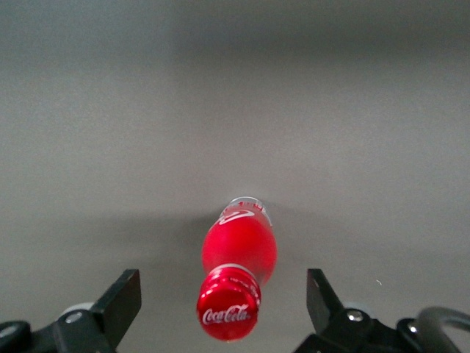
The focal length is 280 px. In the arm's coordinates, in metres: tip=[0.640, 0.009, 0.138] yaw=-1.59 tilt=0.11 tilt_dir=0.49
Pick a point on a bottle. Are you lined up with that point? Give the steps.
Bottle: at (239, 251)
Where the gripper would land: (220, 274)
Error right in the image ≈ 0.011 m
Error up in the image ≈ 0.012 m
Image right, in the arm's axes = (cos(yaw), sin(yaw)) = (cos(-1.59), sin(-1.59)) = (-0.019, -1.000)
Image up, in the arm's axes = (-sin(yaw), cos(yaw)) = (1.000, -0.019)
Move = error right * image right + error up * image up = 0.011 * (-0.019, -1.000) + 0.012 * (1.000, -0.019) = (0.012, -0.011) m
Goal = tip + move = (0.640, 0.009) + (0.012, -0.011) = (0.652, -0.002) m
Length of the move = sqrt(0.012^2 + (-0.011)^2) = 0.016 m
Lined up (within 0.02 m)? 0.016 < 0.02, so yes
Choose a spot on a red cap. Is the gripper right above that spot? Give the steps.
Red cap: at (228, 315)
Where the gripper would land: (220, 274)
Error right in the image ≈ 0.007 m
Error up in the image ≈ -0.005 m
Image right, in the arm's axes = (cos(yaw), sin(yaw)) = (cos(-1.59), sin(-1.59)) = (-0.019, -1.000)
Image up, in the arm's axes = (-sin(yaw), cos(yaw)) = (1.000, -0.019)
Move = error right * image right + error up * image up = 0.007 * (-0.019, -1.000) + (-0.005) * (1.000, -0.019) = (-0.005, -0.007) m
Goal = tip + move = (0.640, 0.009) + (-0.005, -0.007) = (0.635, 0.002) m
Length of the move = sqrt((-0.005)^2 + (-0.007)^2) = 0.009 m
Lined up (within 0.02 m)? 0.009 < 0.02, so yes
